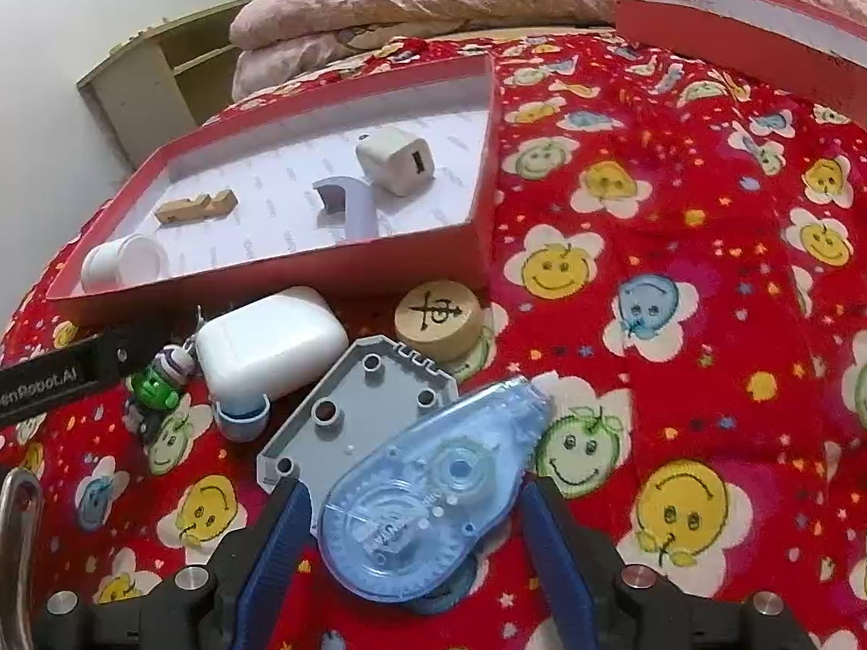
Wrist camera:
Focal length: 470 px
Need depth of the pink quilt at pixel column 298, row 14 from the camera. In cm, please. Looks like 65.6 centimeters.
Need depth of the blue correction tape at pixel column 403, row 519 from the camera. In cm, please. Looks like 12.2 centimeters.
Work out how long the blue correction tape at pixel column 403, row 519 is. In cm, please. 7.8 centimeters.
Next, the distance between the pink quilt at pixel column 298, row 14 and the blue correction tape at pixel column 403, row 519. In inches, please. Straight line: 35.4 inches.
